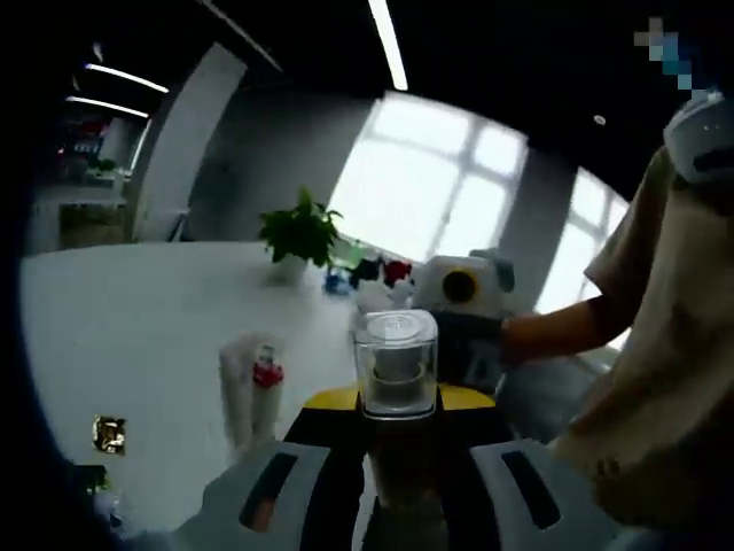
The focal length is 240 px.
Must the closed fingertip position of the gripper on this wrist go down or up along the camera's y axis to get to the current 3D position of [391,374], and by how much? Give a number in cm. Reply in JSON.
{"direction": "up", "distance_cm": 1.8}

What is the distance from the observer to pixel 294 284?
3.234 ft

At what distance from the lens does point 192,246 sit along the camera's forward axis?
2.867ft

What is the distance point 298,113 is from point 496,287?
3121 mm

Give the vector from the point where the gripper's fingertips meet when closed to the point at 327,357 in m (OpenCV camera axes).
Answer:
(-0.156, 0.135, 0.446)

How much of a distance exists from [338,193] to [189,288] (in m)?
2.053

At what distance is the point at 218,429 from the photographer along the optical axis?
23.8 cm

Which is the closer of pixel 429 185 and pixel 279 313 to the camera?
pixel 279 313

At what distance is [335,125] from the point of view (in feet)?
7.310

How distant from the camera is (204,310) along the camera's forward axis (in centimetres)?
50.0

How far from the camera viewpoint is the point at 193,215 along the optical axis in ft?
8.158

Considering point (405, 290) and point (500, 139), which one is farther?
point (500, 139)

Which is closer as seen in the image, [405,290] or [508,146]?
[405,290]

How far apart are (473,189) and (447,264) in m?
2.297

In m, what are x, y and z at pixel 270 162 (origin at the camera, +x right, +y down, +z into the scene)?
(-1.422, -1.411, 2.344)

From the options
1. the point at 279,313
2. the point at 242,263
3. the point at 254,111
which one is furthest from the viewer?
the point at 254,111

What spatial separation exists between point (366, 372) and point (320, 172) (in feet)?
8.720

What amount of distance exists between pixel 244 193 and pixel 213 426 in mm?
2953

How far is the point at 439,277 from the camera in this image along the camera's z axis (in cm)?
18.6

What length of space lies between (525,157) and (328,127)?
2124 millimetres

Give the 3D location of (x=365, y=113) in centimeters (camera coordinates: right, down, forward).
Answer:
(-28.3, -184.9, 217.4)

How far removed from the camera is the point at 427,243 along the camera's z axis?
7.611 feet

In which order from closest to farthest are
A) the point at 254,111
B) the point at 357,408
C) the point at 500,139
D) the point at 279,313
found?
the point at 357,408, the point at 279,313, the point at 500,139, the point at 254,111

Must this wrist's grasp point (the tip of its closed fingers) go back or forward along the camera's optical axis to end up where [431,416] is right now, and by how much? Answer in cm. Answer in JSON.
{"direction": "back", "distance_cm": 4.3}

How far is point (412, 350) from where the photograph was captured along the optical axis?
0.263 ft

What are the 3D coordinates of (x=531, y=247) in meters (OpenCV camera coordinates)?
(1.372, -0.346, 2.079)

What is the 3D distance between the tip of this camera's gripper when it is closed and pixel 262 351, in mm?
185
